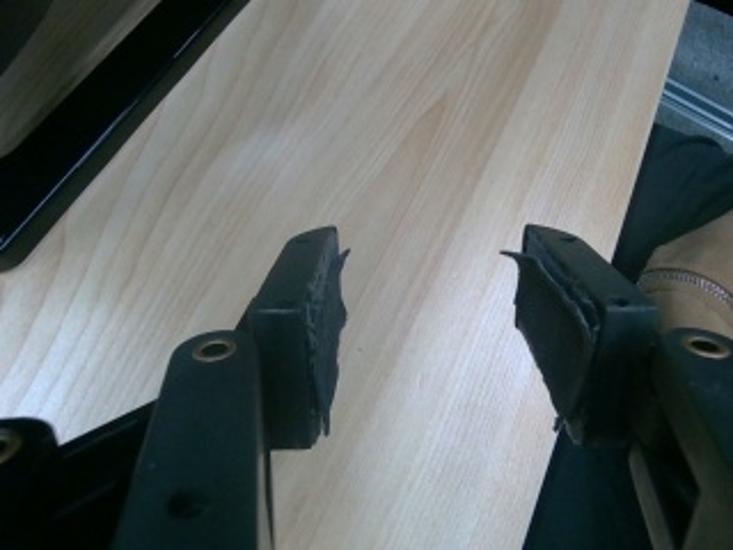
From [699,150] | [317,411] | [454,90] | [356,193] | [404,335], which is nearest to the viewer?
[317,411]

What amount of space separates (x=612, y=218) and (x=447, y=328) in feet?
0.385

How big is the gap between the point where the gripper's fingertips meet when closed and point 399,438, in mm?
128

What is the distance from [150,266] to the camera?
231 mm

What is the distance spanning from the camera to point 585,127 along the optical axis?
287 millimetres

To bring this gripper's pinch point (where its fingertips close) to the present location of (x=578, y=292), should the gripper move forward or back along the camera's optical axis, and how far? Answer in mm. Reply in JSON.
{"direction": "back", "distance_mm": 31}

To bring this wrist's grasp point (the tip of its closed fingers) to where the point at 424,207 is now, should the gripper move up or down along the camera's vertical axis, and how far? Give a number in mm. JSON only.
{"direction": "up", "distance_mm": 37}

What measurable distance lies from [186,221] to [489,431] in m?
0.172

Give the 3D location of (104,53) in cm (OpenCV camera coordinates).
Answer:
(-13.6, -11.5, 26.6)

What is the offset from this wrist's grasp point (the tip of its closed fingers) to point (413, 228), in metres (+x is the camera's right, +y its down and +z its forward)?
(0.007, -0.026, 0.142)

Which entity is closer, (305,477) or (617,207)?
(305,477)

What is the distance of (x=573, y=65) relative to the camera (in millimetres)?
303

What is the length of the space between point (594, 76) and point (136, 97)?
0.263 metres

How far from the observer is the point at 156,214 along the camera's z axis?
0.787 ft

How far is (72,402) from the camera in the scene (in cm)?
20.9

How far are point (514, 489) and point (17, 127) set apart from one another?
0.287 m

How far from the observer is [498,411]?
227 millimetres

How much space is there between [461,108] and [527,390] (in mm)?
159

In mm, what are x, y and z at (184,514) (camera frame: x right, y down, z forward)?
(-18, 24, 50)

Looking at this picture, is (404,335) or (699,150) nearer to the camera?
(404,335)

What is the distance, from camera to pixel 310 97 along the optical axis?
271mm

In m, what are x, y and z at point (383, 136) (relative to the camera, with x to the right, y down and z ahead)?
(0.010, -0.075, 0.268)

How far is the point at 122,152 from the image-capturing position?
0.813ft

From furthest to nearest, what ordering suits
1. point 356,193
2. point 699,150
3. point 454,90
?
point 699,150 → point 454,90 → point 356,193

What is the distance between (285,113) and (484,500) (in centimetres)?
21.4

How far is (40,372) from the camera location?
21.2cm
